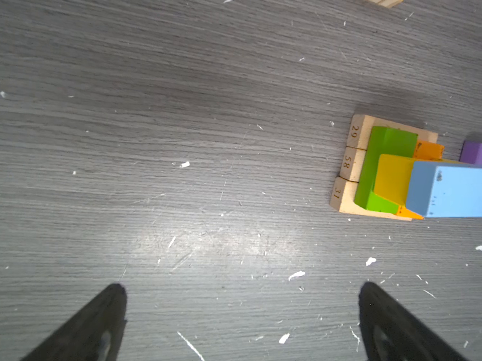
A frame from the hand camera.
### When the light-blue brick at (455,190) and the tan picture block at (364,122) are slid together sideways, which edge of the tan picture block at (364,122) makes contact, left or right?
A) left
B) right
B

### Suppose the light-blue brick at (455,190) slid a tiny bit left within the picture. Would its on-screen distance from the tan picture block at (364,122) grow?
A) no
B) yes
A

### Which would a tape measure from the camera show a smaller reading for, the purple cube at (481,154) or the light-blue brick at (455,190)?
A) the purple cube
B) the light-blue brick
B

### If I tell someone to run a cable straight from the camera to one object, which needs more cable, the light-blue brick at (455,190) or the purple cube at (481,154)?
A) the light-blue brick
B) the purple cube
B

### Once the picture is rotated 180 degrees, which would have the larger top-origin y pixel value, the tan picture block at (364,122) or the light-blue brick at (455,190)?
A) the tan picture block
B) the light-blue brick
A

